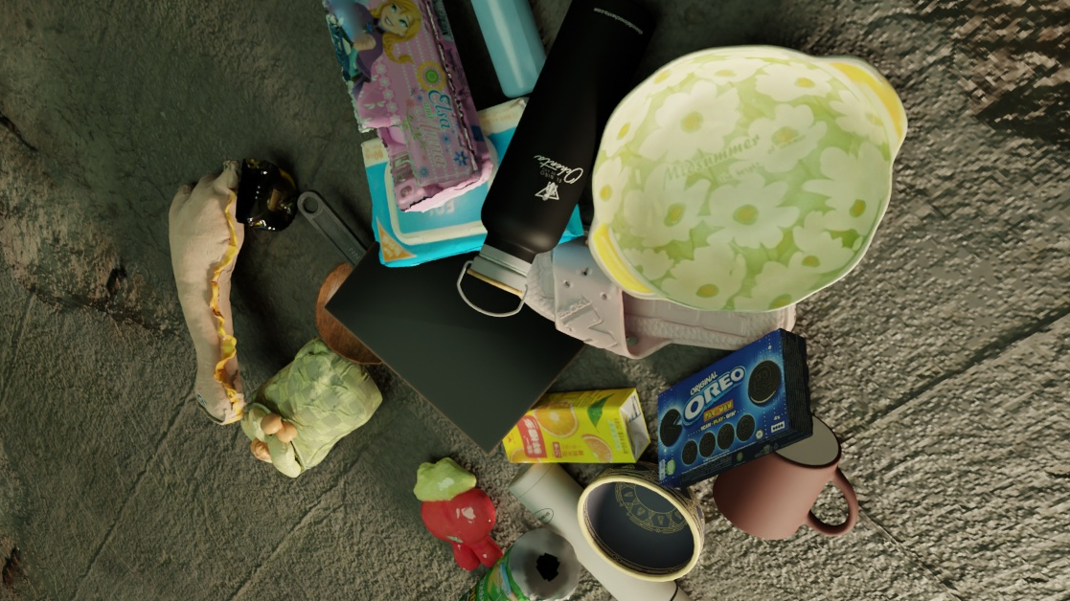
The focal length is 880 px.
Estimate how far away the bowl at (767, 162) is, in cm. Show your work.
Edges: (590, 180), (892, 178)
True size ≈ 20.8 cm
Apparent size = √((892 − 590)² + (180 − 178)²) = 302 px
Distance from the camera = focal length × true size / apparent size = 880 × 20.8 / 302 = 60.6 cm
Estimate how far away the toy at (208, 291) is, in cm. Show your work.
Edges: (225, 161), (228, 423)
True size ≈ 27.3 cm
Apparent size = √((228 − 225)² + (423 − 161)²) = 262 px
Distance from the camera = focal length × true size / apparent size = 880 × 27.3 / 262 = 91.7 cm
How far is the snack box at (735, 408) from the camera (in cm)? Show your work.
Edges: (657, 438), (808, 376)
True size ≈ 12.6 cm
Apparent size = √((808 − 657)² + (438 − 376)²) = 163 px
Distance from the camera = focal length × true size / apparent size = 880 × 12.6 / 163 = 68.0 cm
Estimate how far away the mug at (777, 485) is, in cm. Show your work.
Edges: (720, 512), (837, 439)
True size ≈ 10.9 cm
Apparent size = √((837 − 720)² + (512 − 439)²) = 138 px
Distance from the camera = focal length × true size / apparent size = 880 × 10.9 / 138 = 69.5 cm
